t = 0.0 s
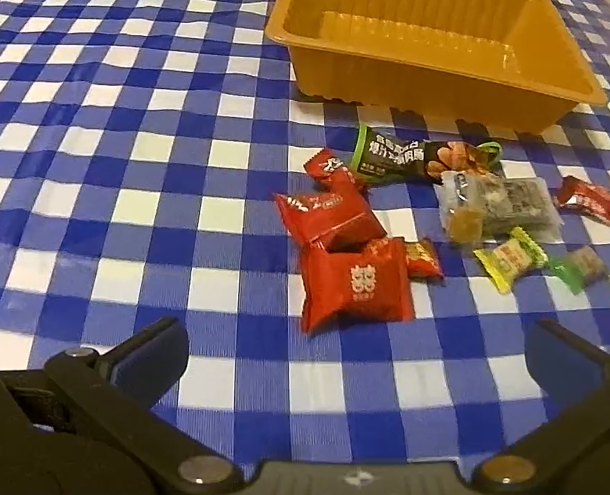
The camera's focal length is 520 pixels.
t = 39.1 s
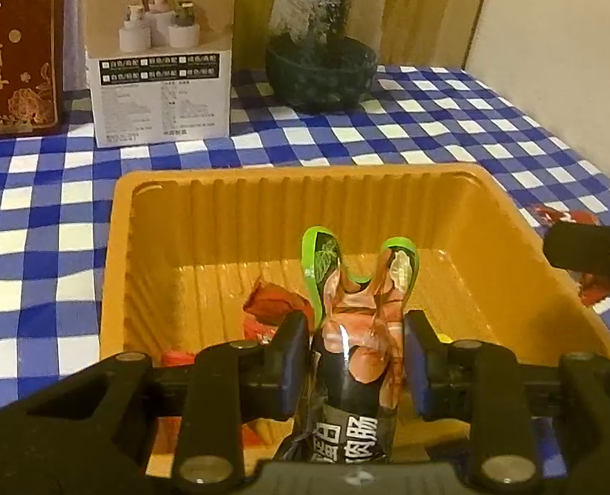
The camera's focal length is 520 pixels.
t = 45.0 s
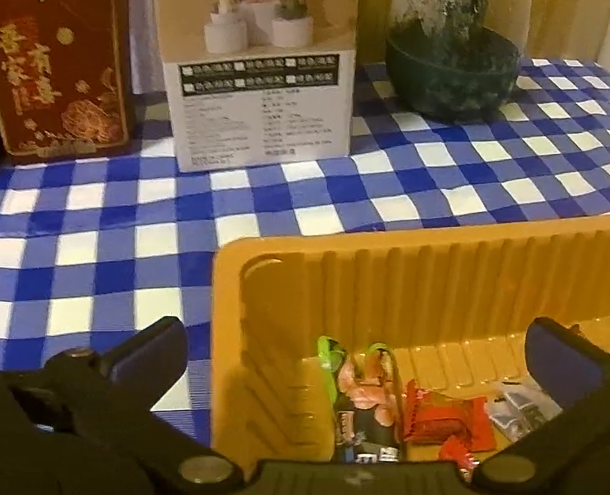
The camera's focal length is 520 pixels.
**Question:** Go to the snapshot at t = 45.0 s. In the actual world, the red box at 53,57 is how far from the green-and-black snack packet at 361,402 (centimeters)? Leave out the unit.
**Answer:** 30.4

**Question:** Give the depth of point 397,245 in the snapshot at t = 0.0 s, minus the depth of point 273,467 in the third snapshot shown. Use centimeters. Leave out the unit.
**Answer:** 22.3

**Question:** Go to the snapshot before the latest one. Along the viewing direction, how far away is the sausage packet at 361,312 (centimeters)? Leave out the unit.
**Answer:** 15.2

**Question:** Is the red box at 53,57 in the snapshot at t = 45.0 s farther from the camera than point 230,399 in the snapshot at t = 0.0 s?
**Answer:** Yes

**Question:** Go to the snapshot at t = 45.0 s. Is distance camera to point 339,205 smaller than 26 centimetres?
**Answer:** No

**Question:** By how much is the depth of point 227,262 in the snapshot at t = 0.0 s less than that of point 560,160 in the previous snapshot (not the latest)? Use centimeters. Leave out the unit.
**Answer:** 25.7

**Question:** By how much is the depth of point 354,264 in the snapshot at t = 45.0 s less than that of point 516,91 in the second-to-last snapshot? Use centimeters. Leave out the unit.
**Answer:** 41.1

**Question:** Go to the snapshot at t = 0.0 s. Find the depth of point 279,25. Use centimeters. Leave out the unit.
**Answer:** 35.1

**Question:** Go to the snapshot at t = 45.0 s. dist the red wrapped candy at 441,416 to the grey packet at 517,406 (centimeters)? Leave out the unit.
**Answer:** 3.6

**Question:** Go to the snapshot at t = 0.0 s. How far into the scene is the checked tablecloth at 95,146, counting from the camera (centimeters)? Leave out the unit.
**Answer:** 34.1

